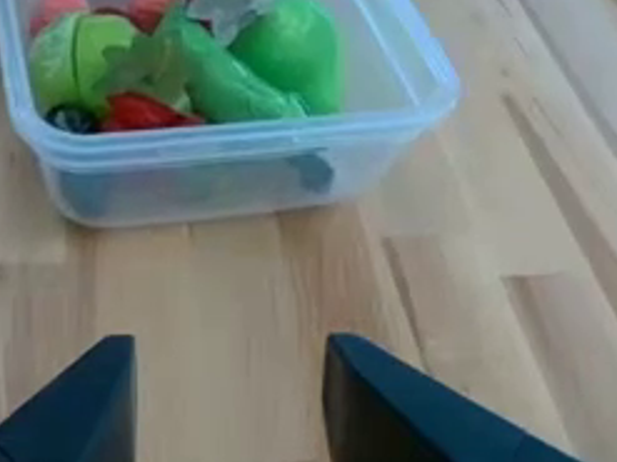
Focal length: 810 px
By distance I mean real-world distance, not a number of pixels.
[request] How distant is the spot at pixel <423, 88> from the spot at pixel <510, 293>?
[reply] ~0.091 metres.
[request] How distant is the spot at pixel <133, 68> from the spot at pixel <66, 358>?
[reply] ~0.128 metres.
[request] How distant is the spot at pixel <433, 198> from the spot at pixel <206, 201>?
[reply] ~0.107 metres.
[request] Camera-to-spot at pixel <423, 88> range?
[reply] ~0.328 metres.
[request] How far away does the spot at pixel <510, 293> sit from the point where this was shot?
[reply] ~0.348 metres.
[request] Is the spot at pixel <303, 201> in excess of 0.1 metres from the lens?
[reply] Yes.
